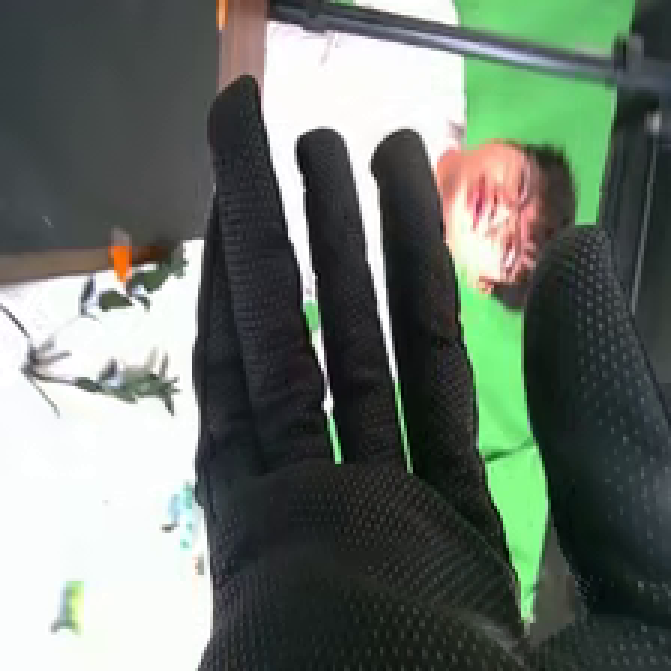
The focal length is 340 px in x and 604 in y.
So how far away from us is the point at (253,52) in this picture? Tell me briefly.
41.6 cm, roughly.
The point at (46,181) is how far from the camera? Tell me briefly.
About 15.5 cm.
How far does the camera sit from the leafy stem seen at (112,381)? Answer in a sentence. Answer 'skip' if you can't see it.
The camera is 20.1 cm from the leafy stem seen at (112,381).
